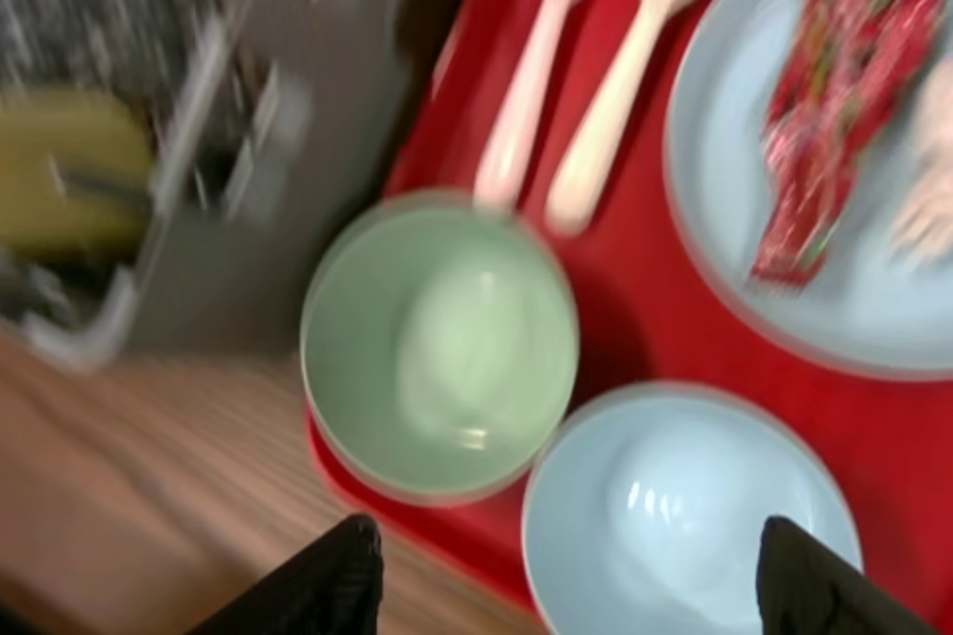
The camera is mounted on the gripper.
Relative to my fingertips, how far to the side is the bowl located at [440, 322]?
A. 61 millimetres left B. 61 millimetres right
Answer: A
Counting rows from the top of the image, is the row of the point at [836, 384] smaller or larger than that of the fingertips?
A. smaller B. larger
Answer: A
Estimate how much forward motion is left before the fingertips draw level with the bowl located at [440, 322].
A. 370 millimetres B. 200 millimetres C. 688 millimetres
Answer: B
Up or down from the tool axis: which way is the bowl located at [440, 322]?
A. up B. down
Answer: B
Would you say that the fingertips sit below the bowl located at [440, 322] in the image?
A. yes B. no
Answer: A
